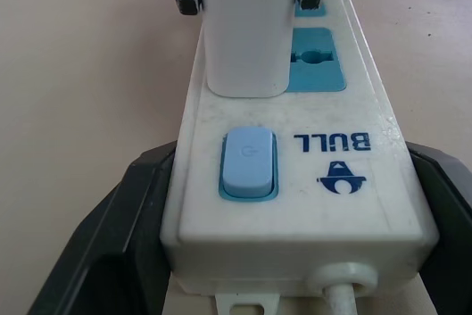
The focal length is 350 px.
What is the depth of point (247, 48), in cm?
8.6
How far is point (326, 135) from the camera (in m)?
0.090
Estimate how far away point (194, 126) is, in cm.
9.5
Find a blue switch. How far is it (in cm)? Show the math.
Location: (247, 163)
Edges: (221, 162), (275, 162)
Span in the image = 275 - 221 = 54 px
Actual span ≈ 1.2 cm
Depth = focal length * actual span / span in the image = 350 * 1.2 / 54 = 7.8 cm
